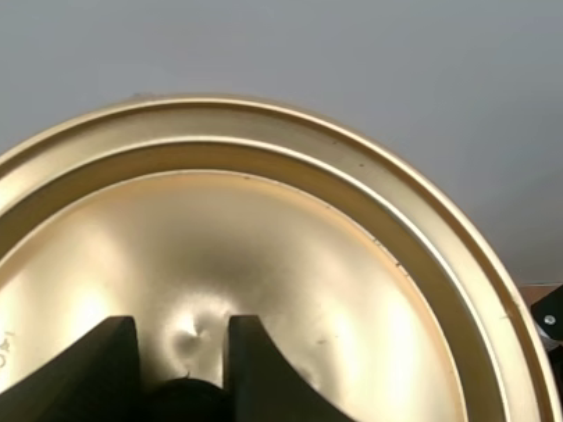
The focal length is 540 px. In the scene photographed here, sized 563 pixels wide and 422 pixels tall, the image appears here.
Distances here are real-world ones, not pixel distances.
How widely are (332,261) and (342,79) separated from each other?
21.6 centimetres

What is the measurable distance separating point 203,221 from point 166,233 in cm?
1.1

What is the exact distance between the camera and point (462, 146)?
1.290 ft

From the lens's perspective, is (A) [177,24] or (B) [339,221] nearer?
(B) [339,221]

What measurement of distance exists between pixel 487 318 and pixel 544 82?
266 millimetres

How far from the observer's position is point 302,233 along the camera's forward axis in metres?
0.148

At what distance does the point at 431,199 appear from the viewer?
0.139m

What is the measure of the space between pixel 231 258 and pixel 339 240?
1.17 inches

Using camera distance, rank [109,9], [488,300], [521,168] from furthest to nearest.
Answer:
[521,168] → [109,9] → [488,300]

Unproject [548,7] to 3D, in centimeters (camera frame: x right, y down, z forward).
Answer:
(14.7, -11.2, 30.4)

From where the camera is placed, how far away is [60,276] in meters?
0.144

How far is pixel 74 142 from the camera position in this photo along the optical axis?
0.144 metres

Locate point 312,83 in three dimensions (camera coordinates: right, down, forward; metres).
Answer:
(0.019, -0.080, 0.341)

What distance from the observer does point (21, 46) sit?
1.004 feet

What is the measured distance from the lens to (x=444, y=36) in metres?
0.316

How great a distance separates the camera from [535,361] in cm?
12.7

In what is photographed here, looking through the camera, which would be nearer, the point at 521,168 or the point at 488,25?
the point at 488,25
